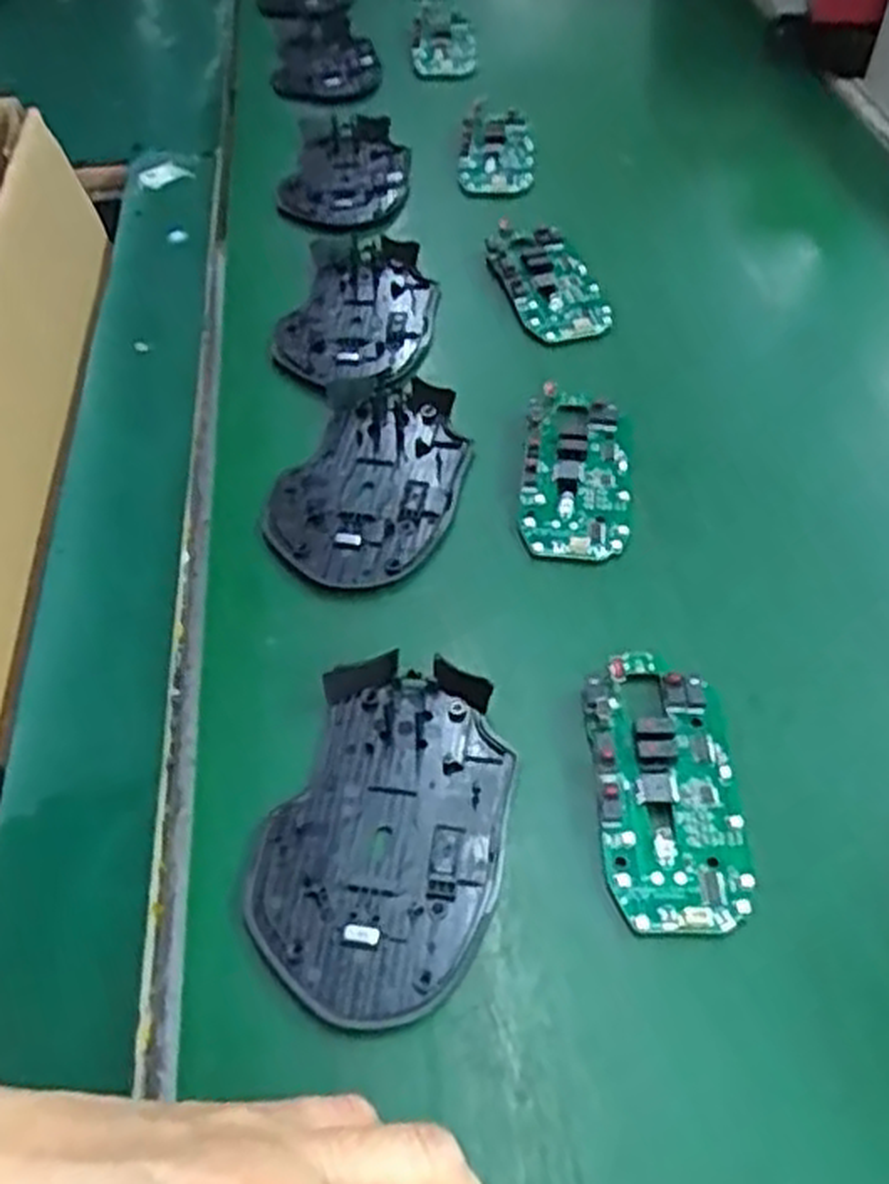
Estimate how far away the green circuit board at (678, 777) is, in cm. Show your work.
Endpoints: (637, 653), (691, 935)
Actual size ≈ 9.4 cm
Size in the image = √((691 - 637)² + (935 - 653)²) = 287 px
Focal length ≈ 950 px
Distance = focal length × actual size / size in the image = 950 × 9.4 / 287 = 31.1 cm
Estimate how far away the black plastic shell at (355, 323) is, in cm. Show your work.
Endpoints: (277, 324), (434, 324)
Actual size ≈ 8.0 cm
Size in the image = 434 - 277 = 157 px
Distance = focal length × actual size / size in the image = 950 × 8.0 / 157 = 48.4 cm
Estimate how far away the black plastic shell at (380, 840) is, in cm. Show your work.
Endpoints: (461, 668), (318, 1019)
Actual size ≈ 12.1 cm
Size in the image = √((461 - 318)² + (1019 - 668)²) = 379 px
Distance = focal length × actual size / size in the image = 950 × 12.1 / 379 = 30.3 cm
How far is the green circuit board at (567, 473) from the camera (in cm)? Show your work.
Endpoints: (583, 397), (570, 562)
Actual size ≈ 7.1 cm
Size in the image = √((583 - 570)² + (562 - 397)²) = 166 px
Distance = focal length × actual size / size in the image = 950 × 7.1 / 166 = 40.6 cm
